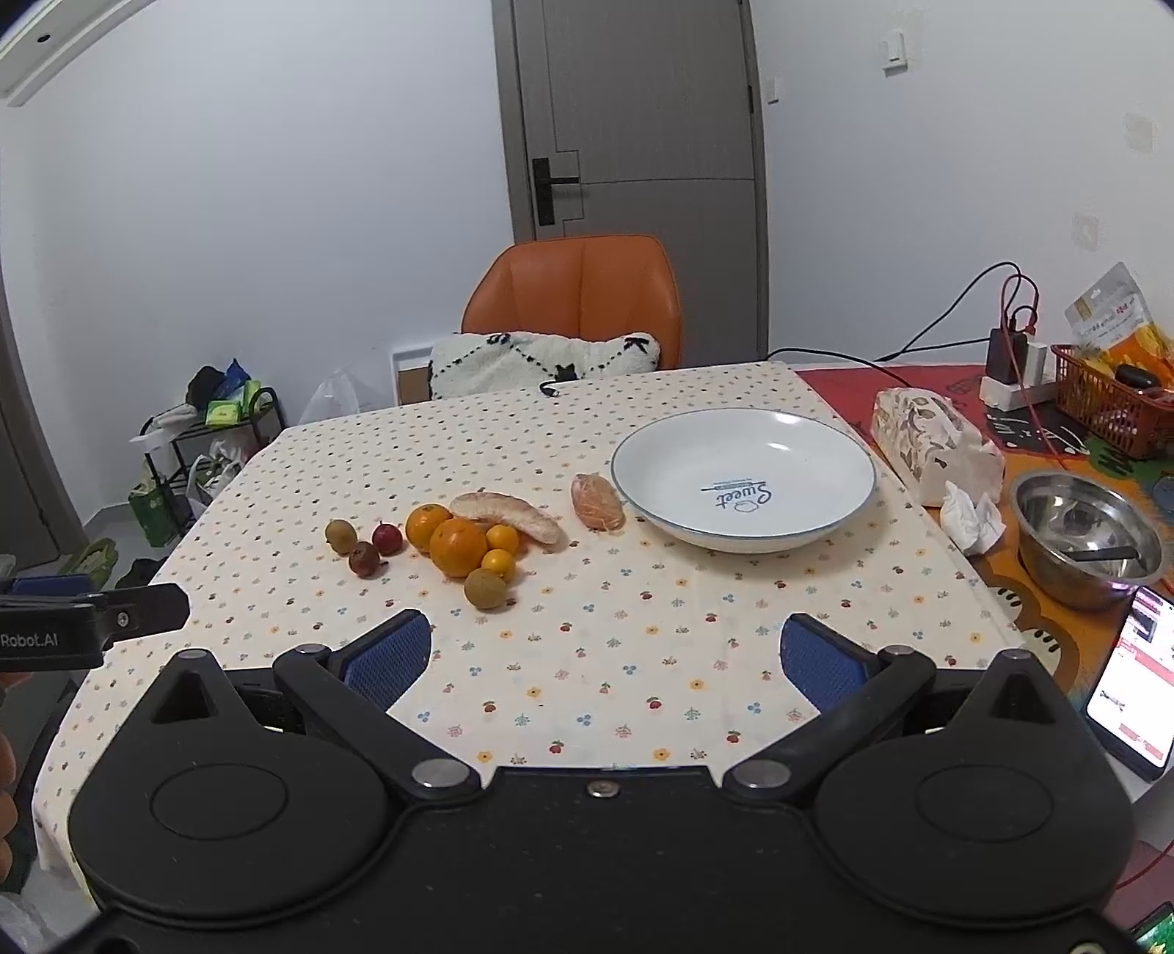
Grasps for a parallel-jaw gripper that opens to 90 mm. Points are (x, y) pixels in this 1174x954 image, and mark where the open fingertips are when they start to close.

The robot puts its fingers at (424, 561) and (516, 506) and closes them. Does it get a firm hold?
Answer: Yes

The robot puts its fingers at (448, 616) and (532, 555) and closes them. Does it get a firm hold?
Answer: Yes

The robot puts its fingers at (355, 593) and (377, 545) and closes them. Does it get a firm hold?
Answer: No

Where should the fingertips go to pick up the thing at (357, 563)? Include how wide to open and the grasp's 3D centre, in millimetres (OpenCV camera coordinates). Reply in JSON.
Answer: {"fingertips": [[340, 578], [393, 556]], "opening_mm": 45, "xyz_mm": [-178, 62, 383]}

